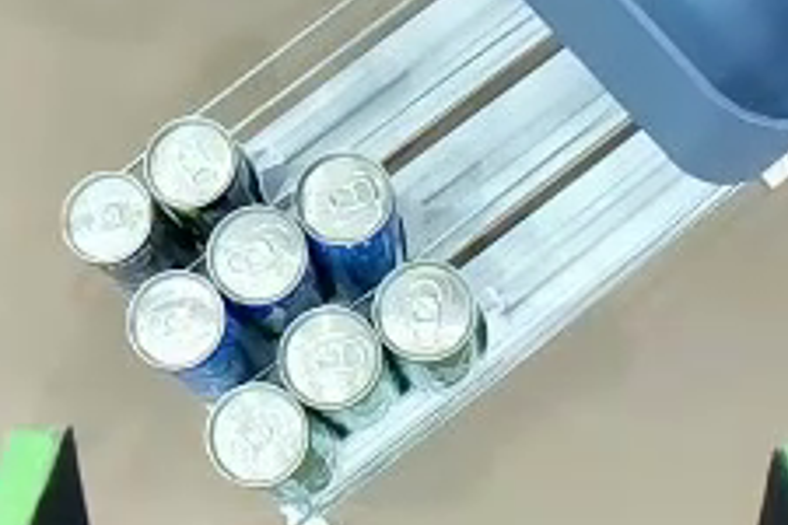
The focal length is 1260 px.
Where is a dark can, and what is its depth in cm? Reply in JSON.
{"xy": [257, 246], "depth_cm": 63.8}
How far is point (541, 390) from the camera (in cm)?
74.2
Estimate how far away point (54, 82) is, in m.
0.840
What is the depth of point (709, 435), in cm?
72.3
